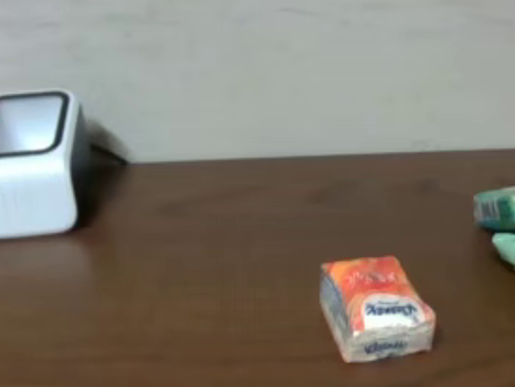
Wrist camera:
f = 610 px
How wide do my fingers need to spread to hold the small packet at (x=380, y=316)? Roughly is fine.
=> Around 6 cm.
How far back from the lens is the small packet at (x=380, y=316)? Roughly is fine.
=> Around 35 cm.
